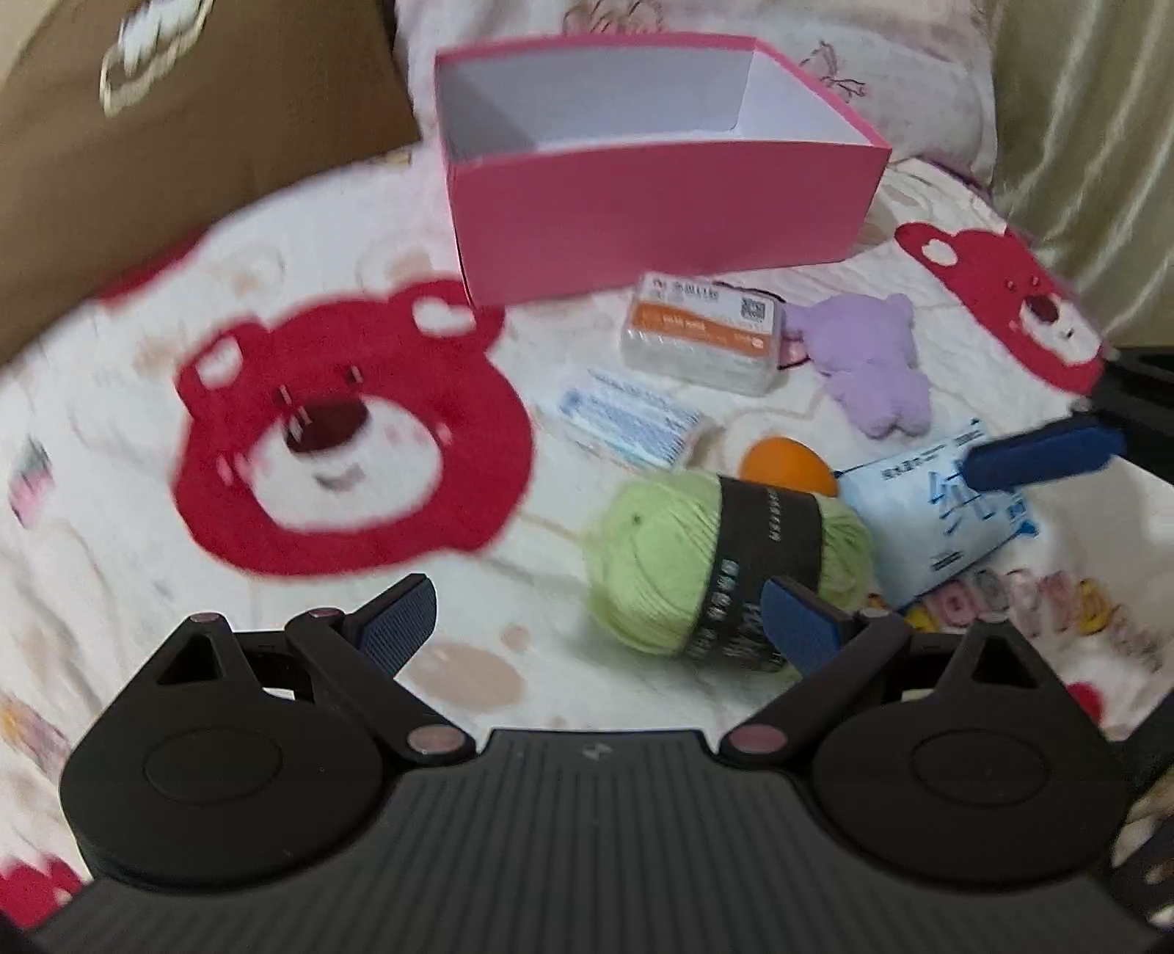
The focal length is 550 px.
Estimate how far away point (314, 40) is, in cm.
31.7
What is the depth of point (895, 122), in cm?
41.8
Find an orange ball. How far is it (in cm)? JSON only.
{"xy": [789, 466], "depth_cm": 25.1}
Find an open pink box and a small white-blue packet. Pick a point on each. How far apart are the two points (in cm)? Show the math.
Open pink box: pixel (660, 213), depth ≈ 29.3 cm
Small white-blue packet: pixel (630, 422), depth ≈ 27.8 cm
Difference across the image ≈ 12.3 cm
Depth difference = 29.3 - 27.8 = 1.5 cm
Distance = √(difference across the image² + depth difference²) = √(12.3² + 1.5²) = 12.4 cm
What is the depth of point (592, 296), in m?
0.346
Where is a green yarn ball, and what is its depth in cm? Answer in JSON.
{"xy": [726, 565], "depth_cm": 18.9}
